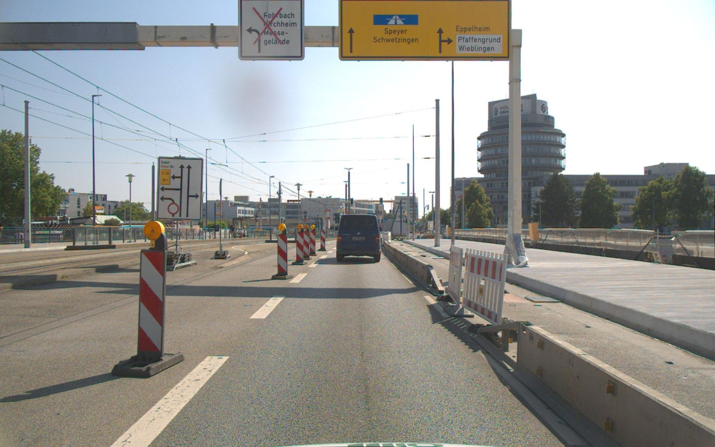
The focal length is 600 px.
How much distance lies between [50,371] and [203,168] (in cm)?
1459

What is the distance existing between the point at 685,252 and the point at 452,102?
1770cm

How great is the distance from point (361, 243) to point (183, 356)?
706 inches

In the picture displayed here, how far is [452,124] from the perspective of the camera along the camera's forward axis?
34760mm

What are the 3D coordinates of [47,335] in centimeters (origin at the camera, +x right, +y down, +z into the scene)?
(-415, 145, 791)

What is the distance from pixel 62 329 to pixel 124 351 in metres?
2.17

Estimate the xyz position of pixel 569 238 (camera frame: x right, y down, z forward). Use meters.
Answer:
(10.50, 0.93, 30.65)

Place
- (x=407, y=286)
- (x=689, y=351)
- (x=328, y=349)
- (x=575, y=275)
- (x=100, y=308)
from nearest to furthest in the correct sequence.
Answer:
(x=328, y=349) → (x=689, y=351) → (x=100, y=308) → (x=407, y=286) → (x=575, y=275)

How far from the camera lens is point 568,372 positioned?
5069mm

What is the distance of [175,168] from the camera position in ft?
65.7

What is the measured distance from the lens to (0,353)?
690 centimetres

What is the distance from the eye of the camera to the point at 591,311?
11.3 m

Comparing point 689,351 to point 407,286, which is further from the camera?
point 407,286

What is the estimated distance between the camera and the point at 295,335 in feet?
26.8

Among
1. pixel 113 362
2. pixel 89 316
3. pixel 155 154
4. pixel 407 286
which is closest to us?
pixel 113 362

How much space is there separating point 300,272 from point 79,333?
34.7 feet

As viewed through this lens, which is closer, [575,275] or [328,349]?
[328,349]

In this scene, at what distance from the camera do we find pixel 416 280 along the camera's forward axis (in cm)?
1638

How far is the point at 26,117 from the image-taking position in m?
41.7

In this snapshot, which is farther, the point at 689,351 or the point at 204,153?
the point at 204,153

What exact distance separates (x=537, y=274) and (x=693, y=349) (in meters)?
8.21

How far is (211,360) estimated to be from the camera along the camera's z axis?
21.7ft

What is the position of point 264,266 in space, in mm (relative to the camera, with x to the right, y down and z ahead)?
(-3442, 1560, 20940)
